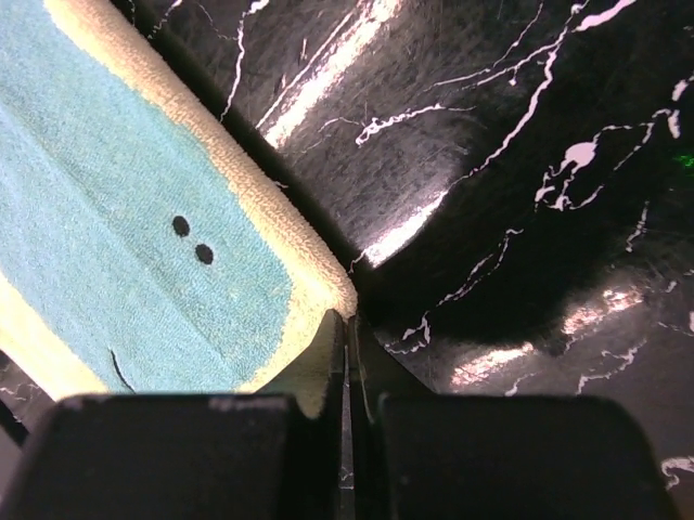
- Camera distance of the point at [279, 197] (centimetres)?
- 14.0 centimetres
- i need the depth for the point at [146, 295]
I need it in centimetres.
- 18.4 centimetres
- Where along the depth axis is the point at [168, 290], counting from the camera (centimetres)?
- 17.7 centimetres
